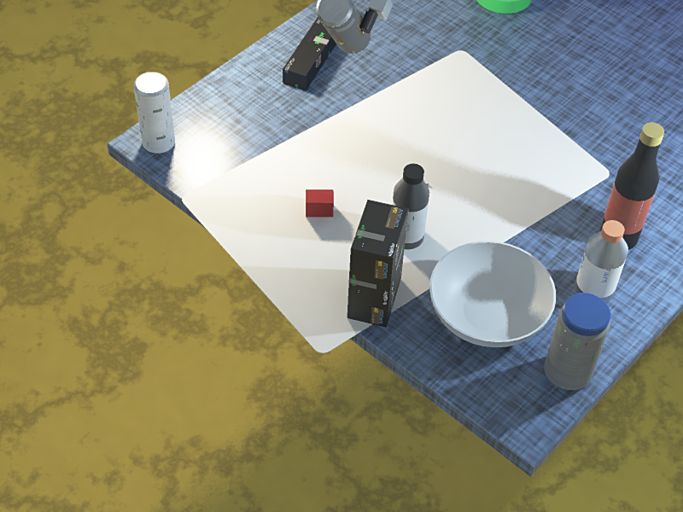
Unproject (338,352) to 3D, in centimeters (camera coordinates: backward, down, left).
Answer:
(-276.3, 22.2, 0.7)

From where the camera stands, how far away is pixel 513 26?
213.9cm

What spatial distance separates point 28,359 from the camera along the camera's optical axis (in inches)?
107.38

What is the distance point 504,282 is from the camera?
1767mm

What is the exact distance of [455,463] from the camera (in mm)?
2590

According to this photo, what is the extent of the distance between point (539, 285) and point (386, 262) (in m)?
0.27

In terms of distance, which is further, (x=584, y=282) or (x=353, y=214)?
(x=353, y=214)

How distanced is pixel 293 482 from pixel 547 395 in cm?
101.6

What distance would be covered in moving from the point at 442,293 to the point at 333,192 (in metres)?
0.24

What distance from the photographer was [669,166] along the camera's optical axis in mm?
1935

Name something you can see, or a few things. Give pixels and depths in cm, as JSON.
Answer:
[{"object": "can", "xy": [343, 24], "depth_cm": 167.5}]

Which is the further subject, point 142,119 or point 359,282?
point 142,119

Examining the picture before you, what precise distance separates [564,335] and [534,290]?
17.6cm

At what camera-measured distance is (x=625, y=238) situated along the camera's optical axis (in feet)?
5.90

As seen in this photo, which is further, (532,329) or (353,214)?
(353,214)

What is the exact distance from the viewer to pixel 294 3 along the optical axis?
11.561ft

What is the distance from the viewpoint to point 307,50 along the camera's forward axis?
203.1 cm

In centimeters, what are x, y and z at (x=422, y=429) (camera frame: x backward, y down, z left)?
(-264.1, 38.3, -17.8)
